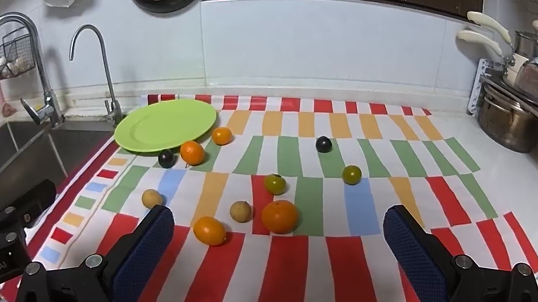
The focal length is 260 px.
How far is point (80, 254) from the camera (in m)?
0.216
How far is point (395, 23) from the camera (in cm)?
50.1
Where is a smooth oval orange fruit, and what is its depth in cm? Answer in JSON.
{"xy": [278, 216], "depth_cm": 26.8}
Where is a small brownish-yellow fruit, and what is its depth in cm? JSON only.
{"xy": [241, 211], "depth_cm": 28.5}
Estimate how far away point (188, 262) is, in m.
0.237
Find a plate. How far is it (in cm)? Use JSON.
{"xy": [170, 123], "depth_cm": 50.0}
